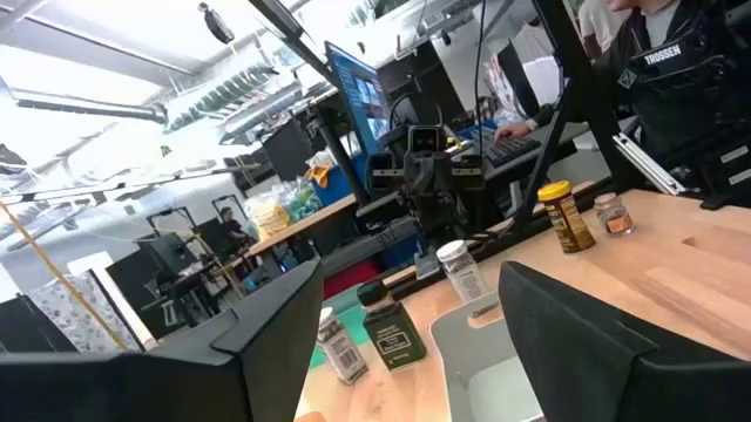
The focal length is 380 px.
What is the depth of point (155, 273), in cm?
413.5
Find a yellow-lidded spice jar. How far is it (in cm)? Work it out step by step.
Position in the image: (554, 194)
Edges: (551, 184), (579, 250)
Apparent span = sqrt((579 - 551)^2 + (250 - 184)^2) = 72 px
True span: about 11.0 cm
Depth = focal length * true span / apparent span = 380 * 11.0 / 72 = 58.1 cm
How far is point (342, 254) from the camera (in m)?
2.418
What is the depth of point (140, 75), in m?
3.982
